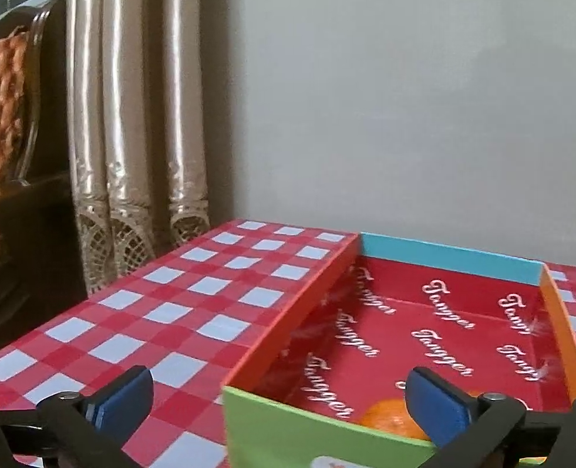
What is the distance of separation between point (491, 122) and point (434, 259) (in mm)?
264

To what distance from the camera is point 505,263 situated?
0.34m

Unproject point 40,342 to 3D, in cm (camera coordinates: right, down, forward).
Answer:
(-19.6, 8.3, 30.1)

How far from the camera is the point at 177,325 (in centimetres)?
33.8

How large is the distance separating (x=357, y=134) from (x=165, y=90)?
0.28m

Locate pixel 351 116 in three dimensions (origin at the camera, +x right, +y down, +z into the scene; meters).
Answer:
(0.087, -0.163, 0.589)

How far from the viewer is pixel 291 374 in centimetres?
25.5

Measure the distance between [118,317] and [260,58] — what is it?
17.27 inches

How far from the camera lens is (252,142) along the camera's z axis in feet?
2.17

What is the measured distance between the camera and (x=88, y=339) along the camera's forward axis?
1.020 feet

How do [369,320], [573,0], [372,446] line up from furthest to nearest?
[573,0], [369,320], [372,446]

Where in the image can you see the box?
(263, 438)

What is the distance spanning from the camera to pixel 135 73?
0.55 metres

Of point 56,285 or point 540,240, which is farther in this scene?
point 56,285

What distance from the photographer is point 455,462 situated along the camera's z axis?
67mm

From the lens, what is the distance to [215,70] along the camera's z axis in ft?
2.13

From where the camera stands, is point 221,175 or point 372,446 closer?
point 372,446

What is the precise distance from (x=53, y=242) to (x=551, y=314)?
2.303 ft
